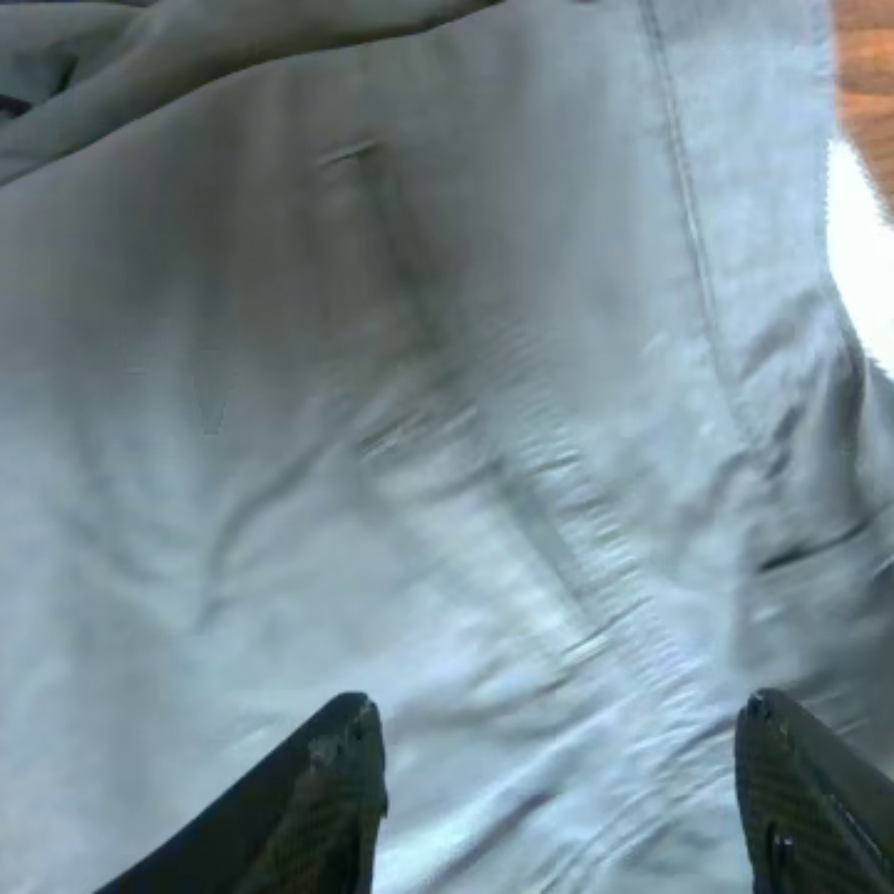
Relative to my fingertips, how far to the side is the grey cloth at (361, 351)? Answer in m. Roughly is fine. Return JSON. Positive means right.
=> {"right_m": -0.05}
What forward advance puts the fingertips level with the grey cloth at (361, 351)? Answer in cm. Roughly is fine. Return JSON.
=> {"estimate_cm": 14}
